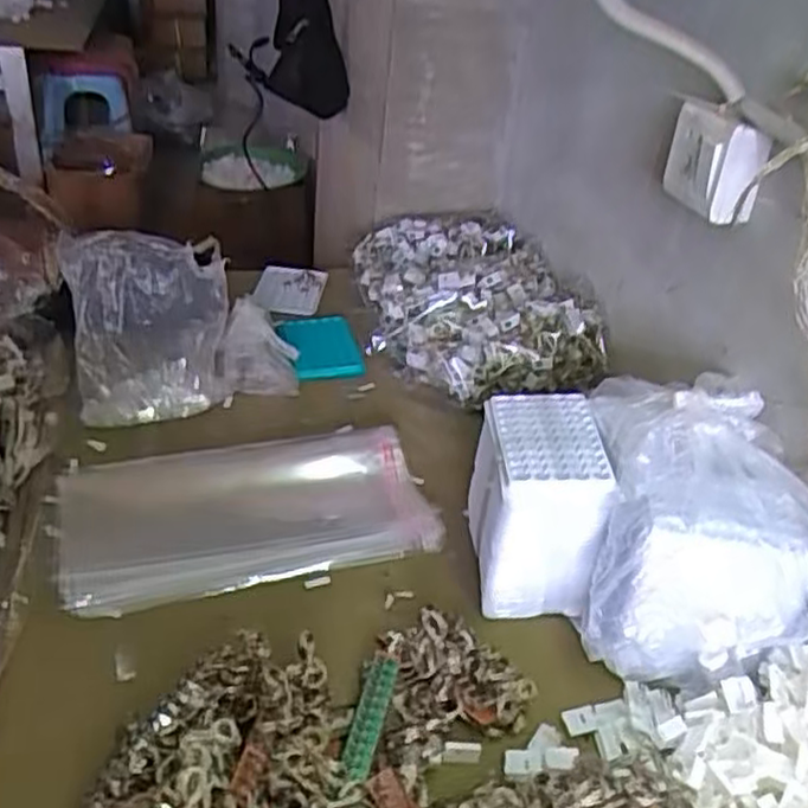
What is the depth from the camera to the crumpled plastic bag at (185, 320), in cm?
95.9
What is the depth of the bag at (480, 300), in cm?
113.3
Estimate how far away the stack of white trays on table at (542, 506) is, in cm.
75.7
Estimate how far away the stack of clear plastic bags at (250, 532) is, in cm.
82.4
